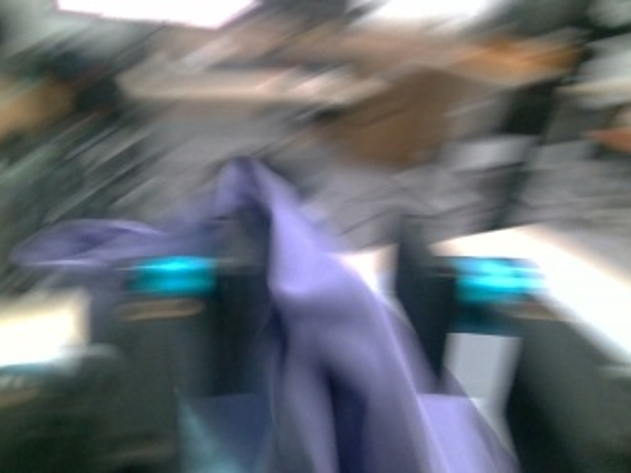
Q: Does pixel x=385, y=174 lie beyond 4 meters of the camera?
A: No
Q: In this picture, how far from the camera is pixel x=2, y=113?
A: 1.80 meters
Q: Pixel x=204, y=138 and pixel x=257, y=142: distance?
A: 0.24 meters
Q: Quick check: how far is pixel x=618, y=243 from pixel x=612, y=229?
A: 0.18 meters
